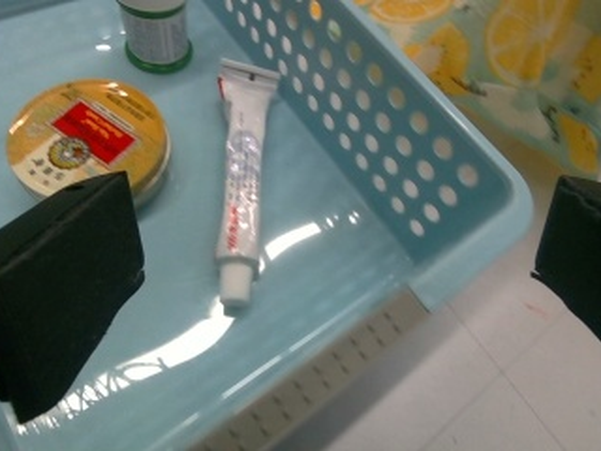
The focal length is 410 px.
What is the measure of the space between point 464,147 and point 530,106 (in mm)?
118

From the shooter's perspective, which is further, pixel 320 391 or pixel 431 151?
pixel 431 151

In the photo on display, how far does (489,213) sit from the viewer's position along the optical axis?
151 millimetres

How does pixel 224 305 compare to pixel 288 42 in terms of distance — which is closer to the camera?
pixel 224 305

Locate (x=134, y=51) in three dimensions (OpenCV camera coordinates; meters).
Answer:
(-0.096, -0.101, 0.236)

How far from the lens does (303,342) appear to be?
0.620 feet

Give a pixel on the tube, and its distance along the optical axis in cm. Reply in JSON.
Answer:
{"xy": [237, 188], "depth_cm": 19.5}

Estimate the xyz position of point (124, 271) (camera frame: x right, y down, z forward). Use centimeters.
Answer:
(-3.3, 0.9, 7.7)

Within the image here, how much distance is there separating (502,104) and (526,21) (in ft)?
0.148

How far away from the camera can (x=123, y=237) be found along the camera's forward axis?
0.076 m

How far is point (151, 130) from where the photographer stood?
7.77 inches

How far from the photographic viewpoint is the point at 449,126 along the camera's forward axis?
0.508 feet

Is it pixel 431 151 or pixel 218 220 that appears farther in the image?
pixel 218 220

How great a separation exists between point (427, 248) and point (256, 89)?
0.128 metres

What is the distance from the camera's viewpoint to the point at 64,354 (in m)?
0.064

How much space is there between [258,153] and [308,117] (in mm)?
45

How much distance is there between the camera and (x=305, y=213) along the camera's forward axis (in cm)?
21.8

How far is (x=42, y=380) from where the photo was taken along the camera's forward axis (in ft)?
0.196
